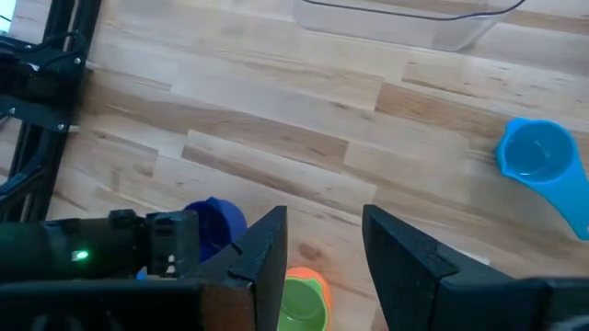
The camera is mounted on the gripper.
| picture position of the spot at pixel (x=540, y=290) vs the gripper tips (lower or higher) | Lower. |
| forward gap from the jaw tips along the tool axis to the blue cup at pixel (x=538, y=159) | 0.200m. |
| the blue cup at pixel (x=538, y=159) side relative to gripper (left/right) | Right. |
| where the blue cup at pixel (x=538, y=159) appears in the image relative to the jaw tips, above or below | Above. |
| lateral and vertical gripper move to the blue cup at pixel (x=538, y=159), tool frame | Right by 0.241m / down by 0.047m. |
